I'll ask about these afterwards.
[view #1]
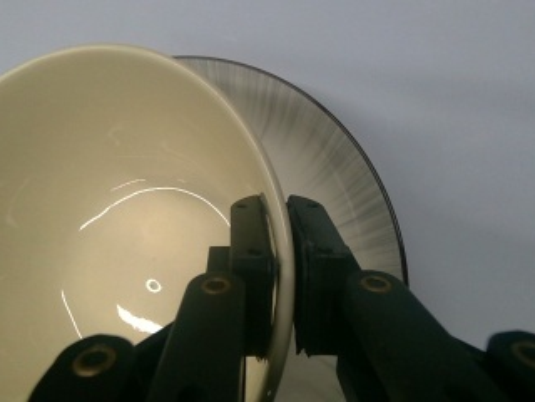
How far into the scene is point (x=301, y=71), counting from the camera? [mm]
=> 171 millimeters.
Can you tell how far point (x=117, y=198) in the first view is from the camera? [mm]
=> 167 millimeters.
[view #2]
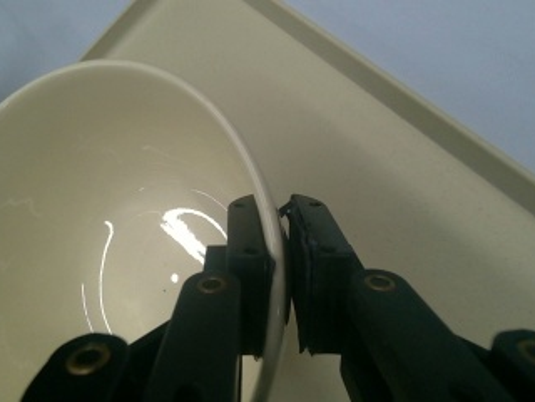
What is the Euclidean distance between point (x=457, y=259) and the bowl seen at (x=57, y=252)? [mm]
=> 163 millimeters.
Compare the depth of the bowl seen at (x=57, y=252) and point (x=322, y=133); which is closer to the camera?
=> The bowl seen at (x=57, y=252).
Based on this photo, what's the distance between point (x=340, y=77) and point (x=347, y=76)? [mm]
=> 3 millimeters.
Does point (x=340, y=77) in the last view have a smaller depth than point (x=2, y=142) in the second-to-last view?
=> No.
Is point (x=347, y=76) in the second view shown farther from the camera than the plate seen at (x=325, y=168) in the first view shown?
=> Yes.
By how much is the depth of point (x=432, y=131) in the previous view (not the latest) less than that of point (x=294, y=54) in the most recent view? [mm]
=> 47 millimeters.
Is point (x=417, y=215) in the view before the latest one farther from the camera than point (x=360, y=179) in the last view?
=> No.
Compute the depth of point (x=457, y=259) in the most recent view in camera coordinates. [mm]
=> 154 millimeters.
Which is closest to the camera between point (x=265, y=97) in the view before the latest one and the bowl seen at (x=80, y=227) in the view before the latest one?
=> Point (x=265, y=97) in the view before the latest one.
